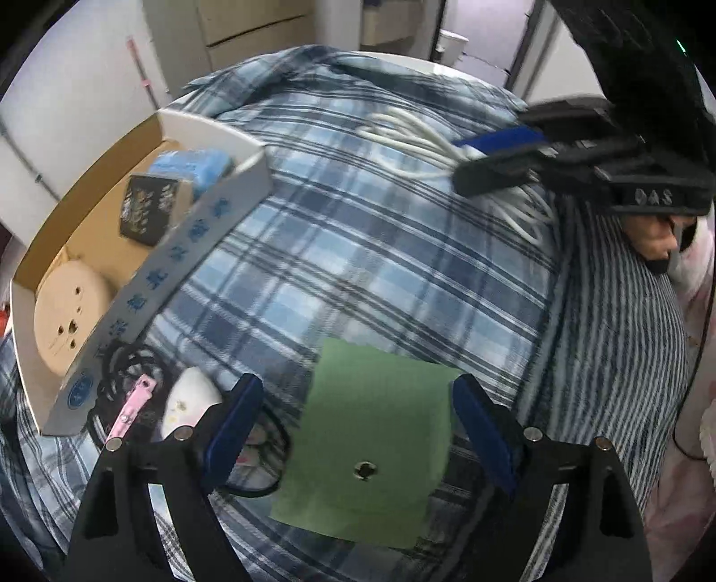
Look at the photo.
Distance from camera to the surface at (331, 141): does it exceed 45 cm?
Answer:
No
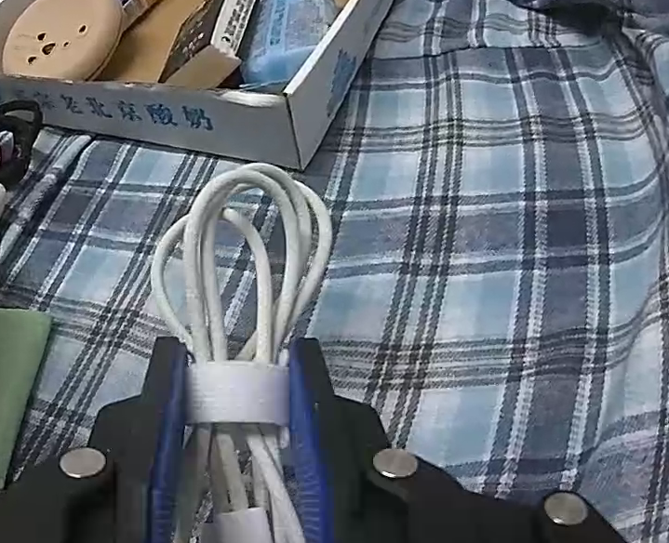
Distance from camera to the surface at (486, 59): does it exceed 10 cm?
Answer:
Yes
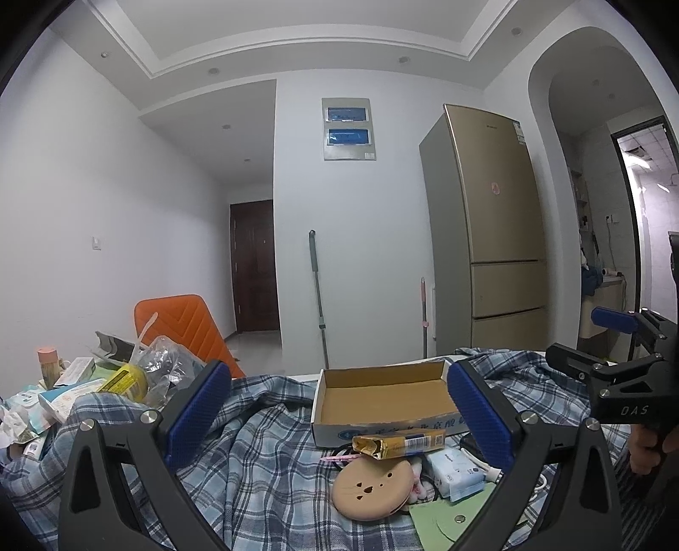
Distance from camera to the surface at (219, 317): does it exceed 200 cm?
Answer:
Yes
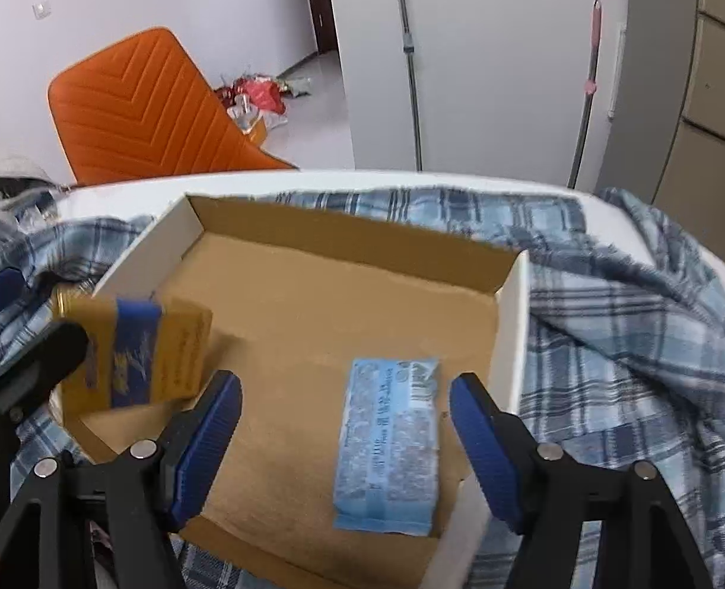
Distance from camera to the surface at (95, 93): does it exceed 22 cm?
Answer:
Yes
